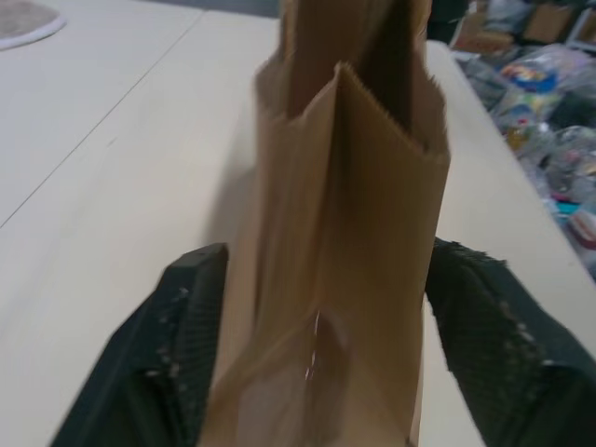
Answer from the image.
**Question:** From the camera, how far is the point at <421, 267>?
(1) 8.3 centimetres
(2) 4.0 centimetres
**Answer:** (1)

**Question:** So how far away from us is the point at <242, 136> in this picture?
(1) 6.9 centimetres
(2) 14.9 centimetres
(3) 32.5 centimetres
**Answer:** (3)

**Question:** whats closer to the camera the point at <95, 149> or the point at <133, 69>
(1) the point at <133, 69>
(2) the point at <95, 149>
**Answer:** (2)

**Question:** Estimate how far the point at <133, 69> lies from the point at <155, 59> in the physical scene.
(1) 3.5 centimetres
(2) 6.7 centimetres
**Answer:** (1)

**Question:** Which one's further back, the point at <110, 355> or the point at <155, 59>?
(1) the point at <155, 59>
(2) the point at <110, 355>
**Answer:** (1)

**Question:** What's the depth of the point at <69, 247> in this frame?
(1) 21.9 centimetres
(2) 11.0 centimetres
**Answer:** (1)

**Question:** Please determine how far apart the point at <421, 267> and the point at <110, 355> are.
(1) 6.5 centimetres
(2) 13.1 centimetres
**Answer:** (1)

